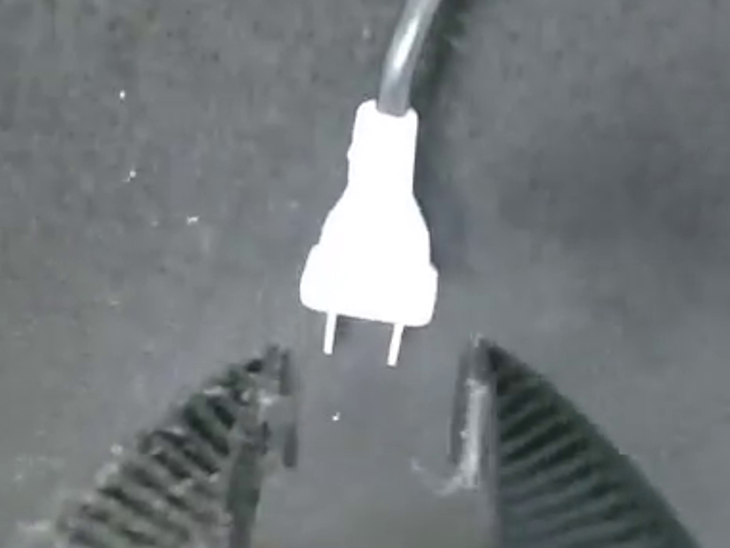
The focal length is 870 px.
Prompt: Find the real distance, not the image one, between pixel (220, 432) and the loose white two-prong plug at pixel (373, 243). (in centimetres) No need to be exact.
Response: 6 cm

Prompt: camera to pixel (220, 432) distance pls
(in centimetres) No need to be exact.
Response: 11 cm

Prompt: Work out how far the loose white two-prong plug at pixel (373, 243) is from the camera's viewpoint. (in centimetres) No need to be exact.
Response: 16 cm

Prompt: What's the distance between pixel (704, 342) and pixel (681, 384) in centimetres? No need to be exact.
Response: 1 cm

